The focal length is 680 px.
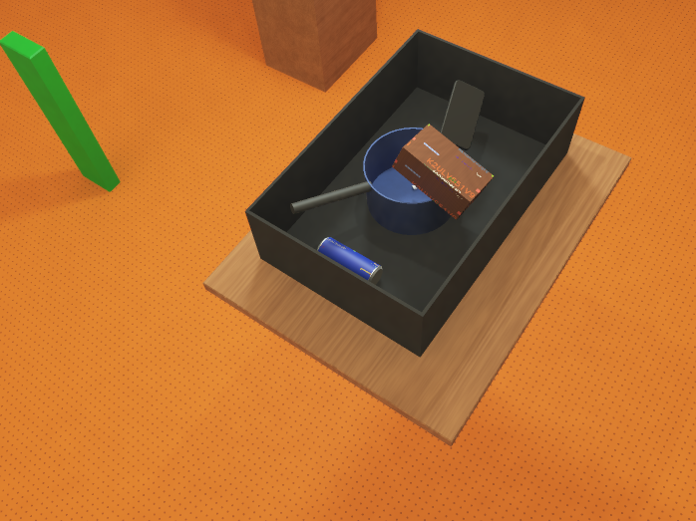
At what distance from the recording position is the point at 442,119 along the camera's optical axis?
1595 millimetres

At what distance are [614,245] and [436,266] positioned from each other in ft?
4.24

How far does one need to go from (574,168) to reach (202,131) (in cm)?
178.3

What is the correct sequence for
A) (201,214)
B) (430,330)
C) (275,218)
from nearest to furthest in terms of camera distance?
(430,330), (275,218), (201,214)

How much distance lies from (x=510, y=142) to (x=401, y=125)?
253mm

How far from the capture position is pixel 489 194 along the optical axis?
1.47m

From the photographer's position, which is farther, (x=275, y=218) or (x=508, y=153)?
(x=508, y=153)

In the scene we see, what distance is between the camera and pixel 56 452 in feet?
7.06

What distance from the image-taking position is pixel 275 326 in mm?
1339

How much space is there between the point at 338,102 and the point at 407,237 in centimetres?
159.7

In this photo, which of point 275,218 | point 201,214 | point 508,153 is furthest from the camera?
point 201,214

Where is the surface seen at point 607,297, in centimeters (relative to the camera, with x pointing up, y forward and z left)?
(-12.6, 231.7, -88.4)

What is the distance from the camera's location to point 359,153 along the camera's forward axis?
155.6 centimetres

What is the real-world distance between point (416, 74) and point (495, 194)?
0.37m

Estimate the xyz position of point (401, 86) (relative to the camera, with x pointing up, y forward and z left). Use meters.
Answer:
(0.406, 1.578, -0.124)

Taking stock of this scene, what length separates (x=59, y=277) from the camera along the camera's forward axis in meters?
2.51

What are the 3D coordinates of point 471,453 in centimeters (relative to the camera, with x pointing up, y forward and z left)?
(-59.2, 206.7, -37.7)

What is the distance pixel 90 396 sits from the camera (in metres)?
2.25

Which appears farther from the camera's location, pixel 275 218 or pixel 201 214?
pixel 201 214

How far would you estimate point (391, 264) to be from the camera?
139.4cm

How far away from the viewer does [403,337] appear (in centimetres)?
126.1

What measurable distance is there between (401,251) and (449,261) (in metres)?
0.10
